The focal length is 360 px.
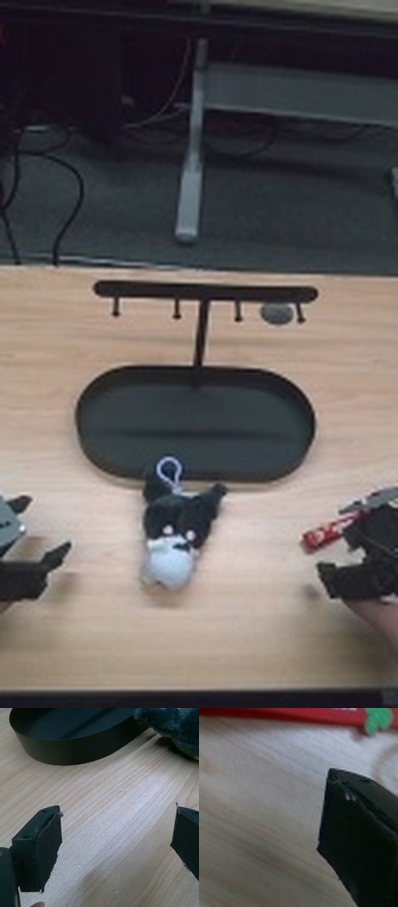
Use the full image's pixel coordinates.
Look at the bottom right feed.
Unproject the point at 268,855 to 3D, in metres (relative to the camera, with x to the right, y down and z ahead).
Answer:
(-0.011, 0.017, 0.128)

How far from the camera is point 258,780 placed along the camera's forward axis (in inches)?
5.04

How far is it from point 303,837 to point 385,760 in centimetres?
4.1

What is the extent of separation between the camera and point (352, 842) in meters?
0.093

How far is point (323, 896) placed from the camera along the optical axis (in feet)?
0.435

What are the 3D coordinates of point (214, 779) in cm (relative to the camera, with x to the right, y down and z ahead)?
(-2.9, -1.0, 12.4)

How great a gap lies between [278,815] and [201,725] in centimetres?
4.2

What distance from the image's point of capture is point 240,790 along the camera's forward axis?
0.413ft

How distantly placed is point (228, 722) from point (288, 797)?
0.034 meters

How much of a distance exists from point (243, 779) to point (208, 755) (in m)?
0.015

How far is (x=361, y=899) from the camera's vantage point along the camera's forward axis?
0.090m

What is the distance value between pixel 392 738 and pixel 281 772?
0.042 meters

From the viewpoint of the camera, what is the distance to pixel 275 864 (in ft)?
0.421

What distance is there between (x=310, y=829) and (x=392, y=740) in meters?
0.044

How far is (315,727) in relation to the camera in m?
0.135

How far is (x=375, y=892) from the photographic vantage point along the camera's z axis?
0.278 ft

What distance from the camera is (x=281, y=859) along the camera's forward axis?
0.129 metres

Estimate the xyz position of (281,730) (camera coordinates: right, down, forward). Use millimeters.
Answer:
(-6, -27, 131)
